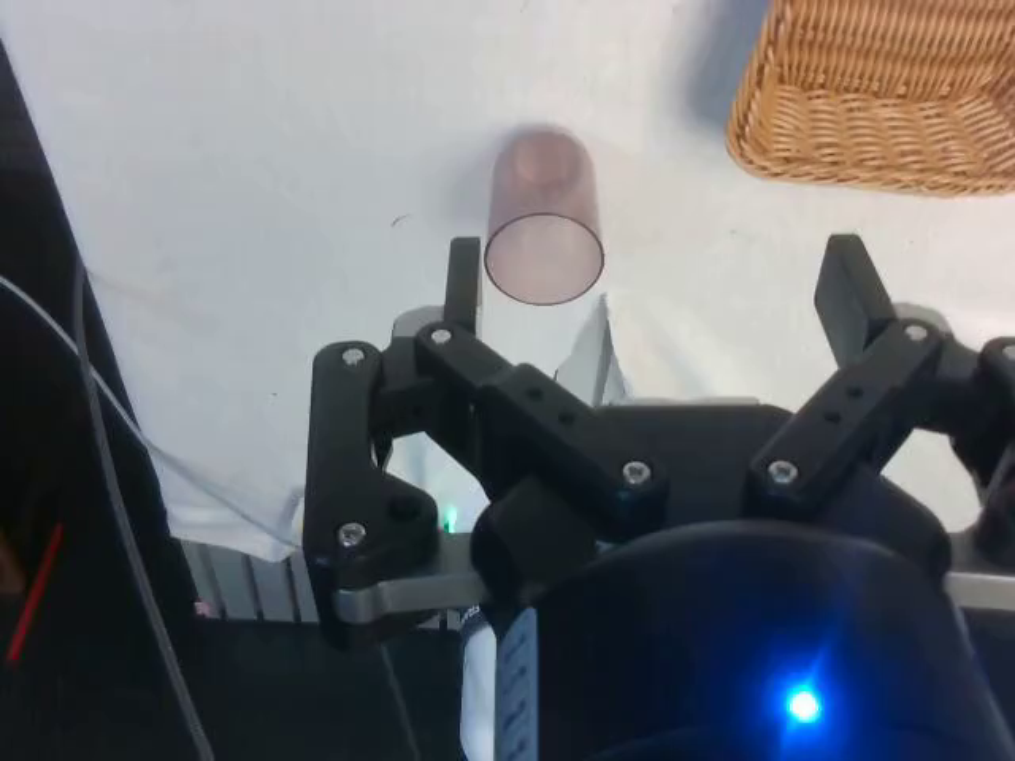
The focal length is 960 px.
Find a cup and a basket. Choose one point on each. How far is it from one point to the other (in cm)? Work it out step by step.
Cup: at (546, 237), depth ≈ 53.7 cm
Basket: at (887, 111), depth ≈ 56.0 cm
Offset in the image plane ≈ 21.1 cm
Depth offset = 56.0 - 53.7 = 2.3 cm
Straight-line distance = √(offset in the image plane² + depth offset²) = √(21.1² + 2.3²) = 21.2 cm
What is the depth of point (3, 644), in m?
1.443
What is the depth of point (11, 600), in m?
1.488
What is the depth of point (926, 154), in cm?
55.0
